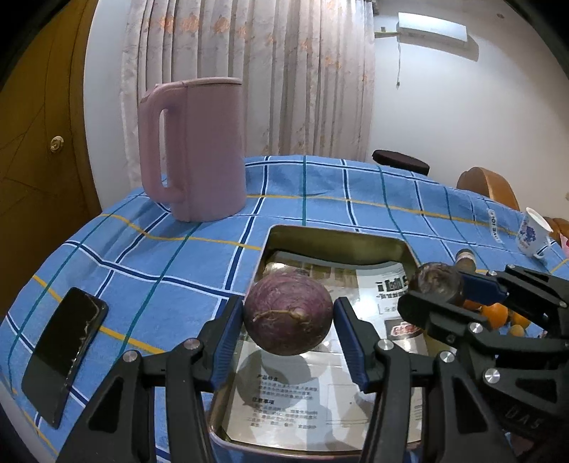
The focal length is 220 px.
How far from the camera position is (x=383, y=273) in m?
0.227

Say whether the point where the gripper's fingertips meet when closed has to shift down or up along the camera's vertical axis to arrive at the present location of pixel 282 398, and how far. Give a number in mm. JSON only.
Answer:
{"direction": "down", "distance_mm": 70}

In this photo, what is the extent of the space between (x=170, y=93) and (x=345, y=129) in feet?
6.686

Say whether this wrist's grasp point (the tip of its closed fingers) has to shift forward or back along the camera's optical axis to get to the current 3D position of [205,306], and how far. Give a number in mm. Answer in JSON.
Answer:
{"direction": "forward", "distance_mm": 53}

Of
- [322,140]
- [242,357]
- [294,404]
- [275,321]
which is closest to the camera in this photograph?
[275,321]

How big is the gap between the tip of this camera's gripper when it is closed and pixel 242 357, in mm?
62

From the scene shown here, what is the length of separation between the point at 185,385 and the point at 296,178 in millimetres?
388

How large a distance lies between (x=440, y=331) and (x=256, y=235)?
240mm

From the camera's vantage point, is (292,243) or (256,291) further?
(292,243)

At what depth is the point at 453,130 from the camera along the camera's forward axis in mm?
1628

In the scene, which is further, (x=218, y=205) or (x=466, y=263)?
(x=218, y=205)

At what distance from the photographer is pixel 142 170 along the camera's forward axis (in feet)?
0.700

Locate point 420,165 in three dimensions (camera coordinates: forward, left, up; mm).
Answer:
(1697, -1268, 757)

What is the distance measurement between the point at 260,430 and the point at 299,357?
0.212 ft

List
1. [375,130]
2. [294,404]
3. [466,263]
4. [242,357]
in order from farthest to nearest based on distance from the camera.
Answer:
[375,130], [466,263], [242,357], [294,404]

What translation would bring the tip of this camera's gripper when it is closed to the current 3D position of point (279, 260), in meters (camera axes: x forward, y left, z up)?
(0.107, 0.008, 0.019)

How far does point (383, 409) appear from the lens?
4.5cm

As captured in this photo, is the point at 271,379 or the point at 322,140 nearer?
the point at 271,379

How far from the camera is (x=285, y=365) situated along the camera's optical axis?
0.478 feet

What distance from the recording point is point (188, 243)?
264 millimetres

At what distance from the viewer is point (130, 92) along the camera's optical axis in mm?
465

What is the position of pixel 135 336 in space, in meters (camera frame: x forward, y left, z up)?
(0.146, 0.132, -0.079)

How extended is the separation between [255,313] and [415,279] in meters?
0.089

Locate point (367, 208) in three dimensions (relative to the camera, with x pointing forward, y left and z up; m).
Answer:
(0.362, -0.142, 0.065)

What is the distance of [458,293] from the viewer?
0.092 metres

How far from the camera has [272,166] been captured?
1.346 feet

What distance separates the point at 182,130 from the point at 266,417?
1.046ft
